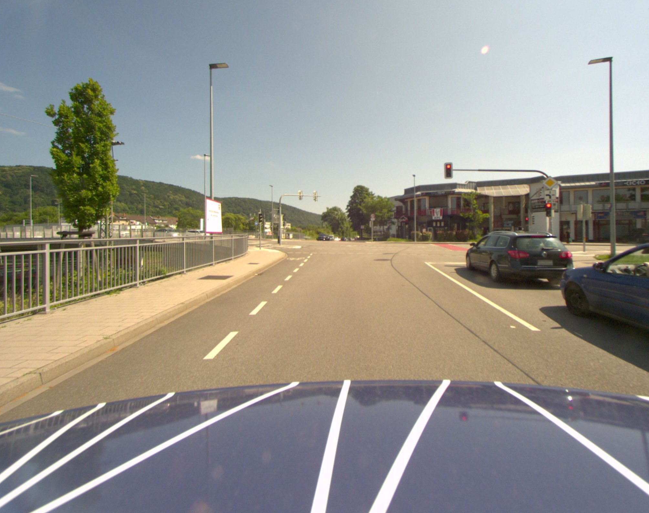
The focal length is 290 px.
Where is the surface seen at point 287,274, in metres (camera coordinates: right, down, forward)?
(-1.41, 0.69, 11.94)

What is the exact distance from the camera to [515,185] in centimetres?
4089

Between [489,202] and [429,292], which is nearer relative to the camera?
[429,292]

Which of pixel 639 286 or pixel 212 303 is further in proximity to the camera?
pixel 212 303

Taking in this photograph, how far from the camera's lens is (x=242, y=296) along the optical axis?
8207mm

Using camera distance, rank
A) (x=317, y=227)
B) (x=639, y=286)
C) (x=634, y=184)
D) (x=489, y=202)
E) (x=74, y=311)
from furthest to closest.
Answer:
(x=317, y=227), (x=489, y=202), (x=634, y=184), (x=74, y=311), (x=639, y=286)

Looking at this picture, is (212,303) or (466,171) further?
(466,171)

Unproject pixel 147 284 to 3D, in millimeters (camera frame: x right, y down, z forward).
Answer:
(-4897, 754, 8761)

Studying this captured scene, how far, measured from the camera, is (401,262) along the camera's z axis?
14699 mm

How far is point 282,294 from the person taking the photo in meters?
8.12

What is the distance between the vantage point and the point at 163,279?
951 centimetres

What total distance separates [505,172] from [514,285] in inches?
473

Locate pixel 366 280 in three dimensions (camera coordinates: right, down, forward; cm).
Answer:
(145, 79, 981)

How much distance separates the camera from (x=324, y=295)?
781cm

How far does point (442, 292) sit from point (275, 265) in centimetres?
974

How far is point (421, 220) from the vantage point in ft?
147

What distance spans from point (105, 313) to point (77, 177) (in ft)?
13.8

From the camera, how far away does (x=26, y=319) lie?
5.58 metres

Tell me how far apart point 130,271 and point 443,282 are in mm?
8898

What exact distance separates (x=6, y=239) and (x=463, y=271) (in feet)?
215

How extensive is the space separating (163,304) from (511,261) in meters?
8.57

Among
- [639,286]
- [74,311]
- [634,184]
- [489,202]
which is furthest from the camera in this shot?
[489,202]

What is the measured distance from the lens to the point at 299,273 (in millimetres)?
11868
